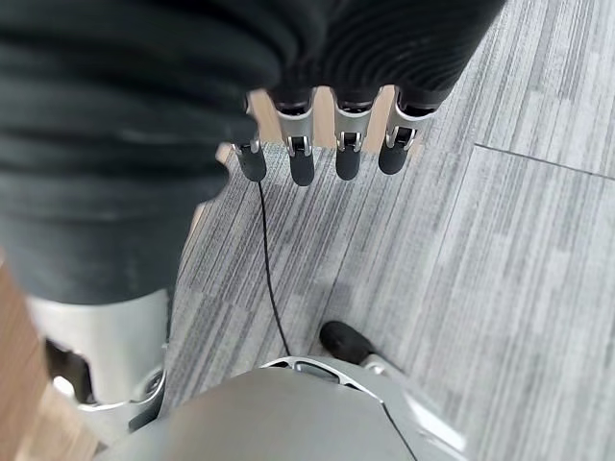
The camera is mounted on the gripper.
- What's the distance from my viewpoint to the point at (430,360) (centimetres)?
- 52.6 cm
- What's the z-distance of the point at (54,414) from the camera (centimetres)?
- 56.4 cm
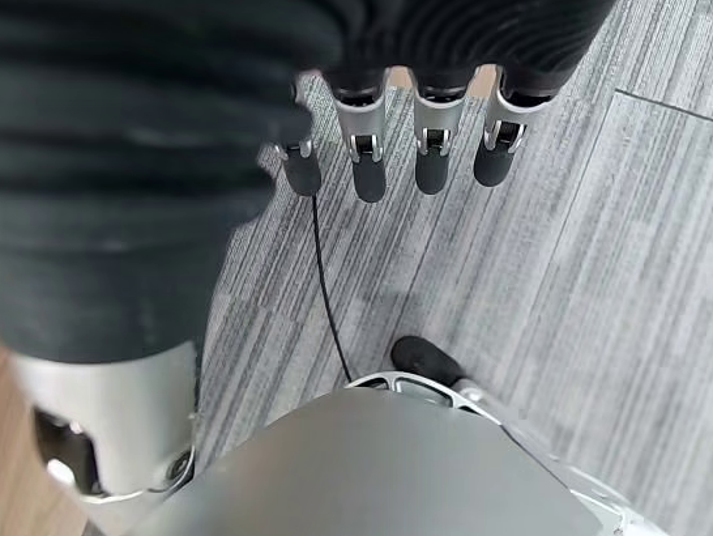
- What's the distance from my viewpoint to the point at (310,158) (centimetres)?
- 15.6 cm
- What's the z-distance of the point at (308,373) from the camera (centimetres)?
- 58.5 cm
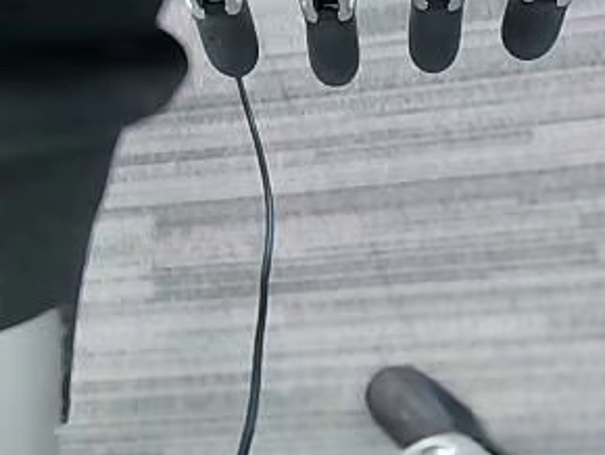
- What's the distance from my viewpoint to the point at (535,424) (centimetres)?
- 57.6 cm
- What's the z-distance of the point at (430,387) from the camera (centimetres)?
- 58.6 cm
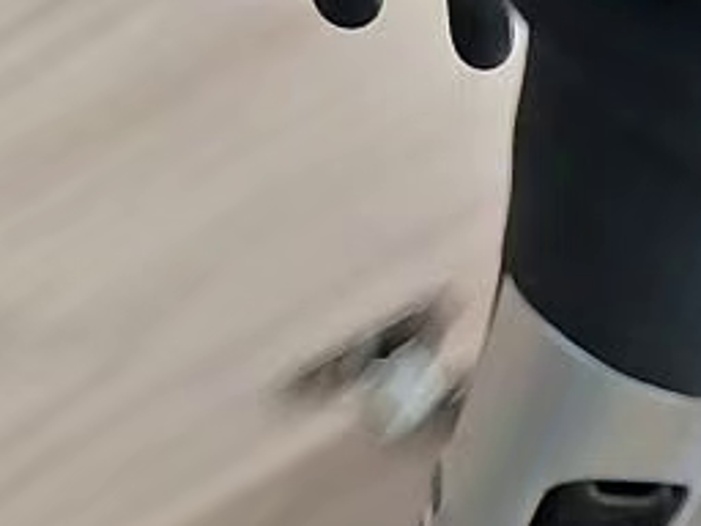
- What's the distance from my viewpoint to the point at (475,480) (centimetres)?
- 8.6 cm
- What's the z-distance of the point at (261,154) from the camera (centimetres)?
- 20.8 cm
